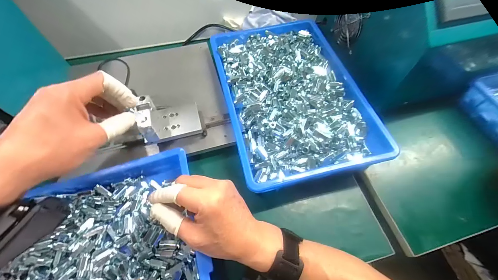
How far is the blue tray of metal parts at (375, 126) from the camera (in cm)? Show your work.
Edges: (284, 23), (325, 176)
Real size ≈ 31.4 cm
Size in pixels = sqrt((325 - 284)^2 + (176 - 23)^2) = 158 px
Focal length ≈ 220 px
Distance from the camera = focal length * real size / size in pixels = 220 * 31.4 / 158 = 43.7 cm
